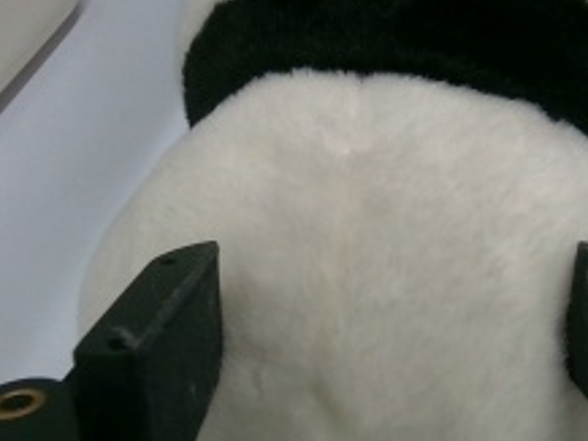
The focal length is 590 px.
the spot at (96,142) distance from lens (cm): 27.2
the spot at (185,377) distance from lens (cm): 7.6
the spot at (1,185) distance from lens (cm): 26.5
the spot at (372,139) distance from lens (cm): 9.6
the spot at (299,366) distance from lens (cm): 8.9
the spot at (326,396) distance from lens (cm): 8.7
